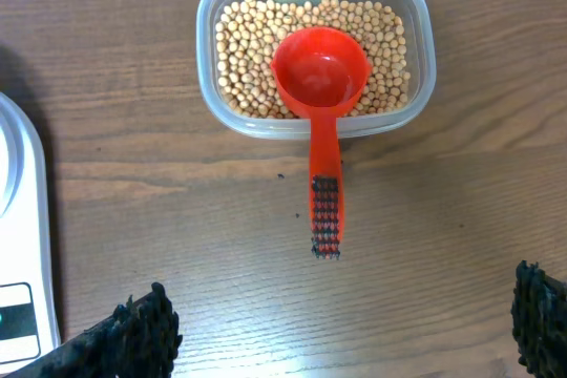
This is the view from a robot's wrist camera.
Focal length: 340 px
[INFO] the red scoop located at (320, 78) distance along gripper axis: 6.9 inches.
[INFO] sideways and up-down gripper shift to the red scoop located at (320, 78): Left: 0.4 inches; up: 1.6 inches.
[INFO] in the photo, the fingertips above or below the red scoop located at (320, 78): Below.
